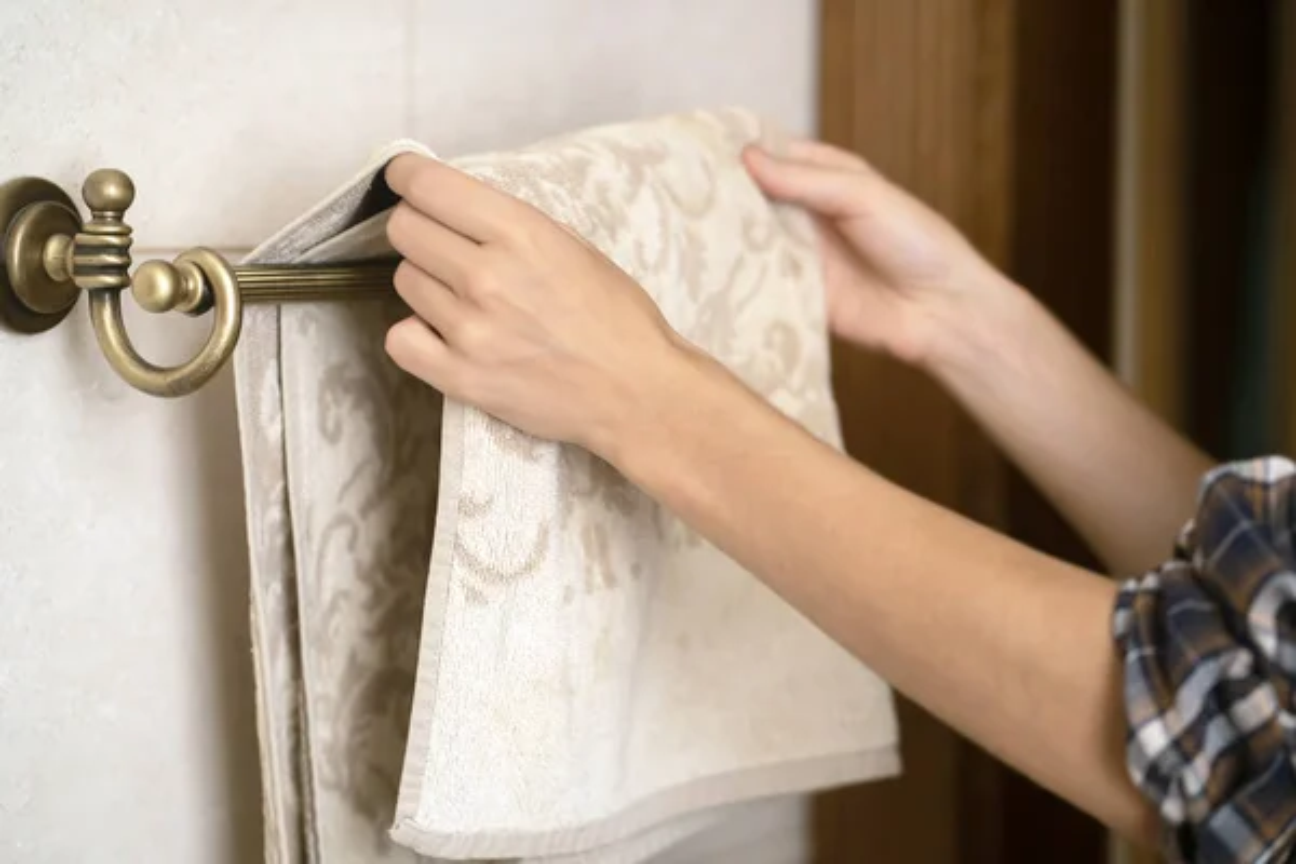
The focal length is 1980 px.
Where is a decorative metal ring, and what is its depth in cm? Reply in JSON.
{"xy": [201, 357], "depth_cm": 79.3}
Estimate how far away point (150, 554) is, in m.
0.894
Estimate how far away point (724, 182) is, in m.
1.038
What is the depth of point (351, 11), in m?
0.957
